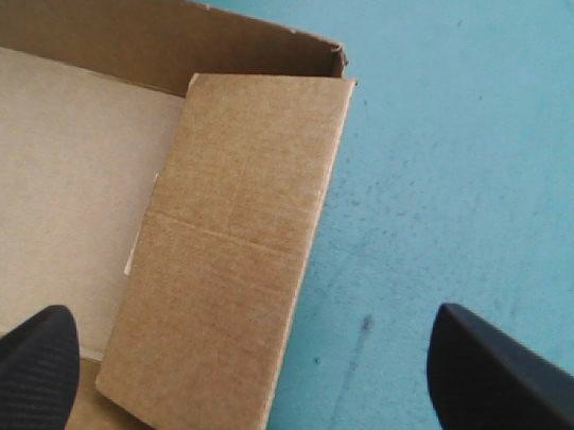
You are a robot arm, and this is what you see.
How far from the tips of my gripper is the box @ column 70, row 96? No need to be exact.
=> 11 inches
